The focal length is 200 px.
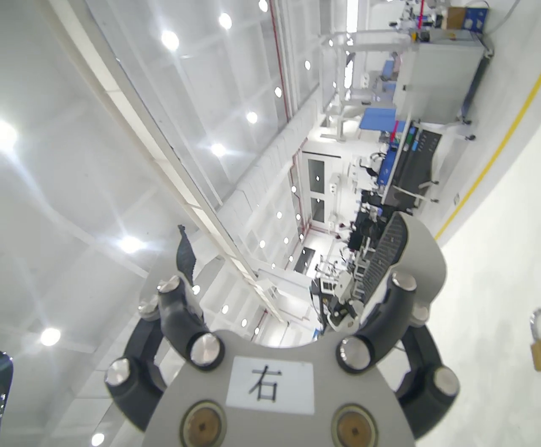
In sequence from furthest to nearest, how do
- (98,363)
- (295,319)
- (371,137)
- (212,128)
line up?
(295,319)
(371,137)
(212,128)
(98,363)

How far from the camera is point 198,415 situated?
0.048 metres

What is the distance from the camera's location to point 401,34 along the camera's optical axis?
2.401 meters

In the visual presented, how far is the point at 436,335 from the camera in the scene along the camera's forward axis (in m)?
0.501

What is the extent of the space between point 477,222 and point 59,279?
12.489 ft

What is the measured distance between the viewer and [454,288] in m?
0.486

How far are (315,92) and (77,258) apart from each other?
262.80 inches

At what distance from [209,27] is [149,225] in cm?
353.6

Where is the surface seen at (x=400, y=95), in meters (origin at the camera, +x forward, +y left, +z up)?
(2.660, -1.747, 1.581)

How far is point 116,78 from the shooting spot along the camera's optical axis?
2235 mm

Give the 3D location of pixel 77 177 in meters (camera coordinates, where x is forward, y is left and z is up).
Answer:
(2.408, 2.458, 0.438)

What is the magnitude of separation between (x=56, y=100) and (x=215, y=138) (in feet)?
7.566

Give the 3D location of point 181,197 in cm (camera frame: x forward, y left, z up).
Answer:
(347.2, 156.2, 24.6)

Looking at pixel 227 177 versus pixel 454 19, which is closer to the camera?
pixel 454 19

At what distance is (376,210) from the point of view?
4614 millimetres

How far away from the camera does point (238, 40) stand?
388.0 cm

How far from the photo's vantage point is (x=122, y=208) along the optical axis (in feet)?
9.509

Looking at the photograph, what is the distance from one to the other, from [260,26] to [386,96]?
3.382 m

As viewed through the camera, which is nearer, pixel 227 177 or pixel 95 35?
pixel 95 35

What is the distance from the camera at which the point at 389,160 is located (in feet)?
9.672

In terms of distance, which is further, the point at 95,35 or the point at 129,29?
the point at 129,29

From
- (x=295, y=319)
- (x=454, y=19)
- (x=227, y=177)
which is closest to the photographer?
(x=454, y=19)

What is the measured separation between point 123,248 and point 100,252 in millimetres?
316
